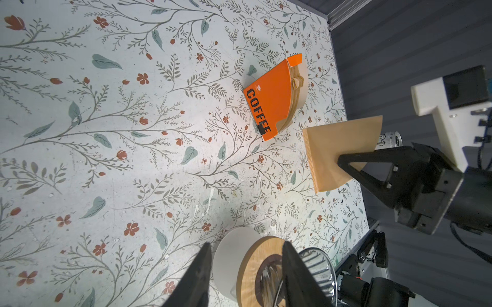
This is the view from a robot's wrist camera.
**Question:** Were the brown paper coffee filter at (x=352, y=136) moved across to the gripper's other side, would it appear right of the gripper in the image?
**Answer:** No

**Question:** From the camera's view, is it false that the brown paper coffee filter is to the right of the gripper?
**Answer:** No

